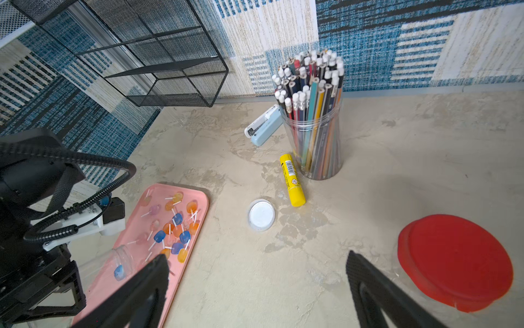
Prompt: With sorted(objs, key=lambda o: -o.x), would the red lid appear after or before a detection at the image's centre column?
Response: before

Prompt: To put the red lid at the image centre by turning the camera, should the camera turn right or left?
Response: right

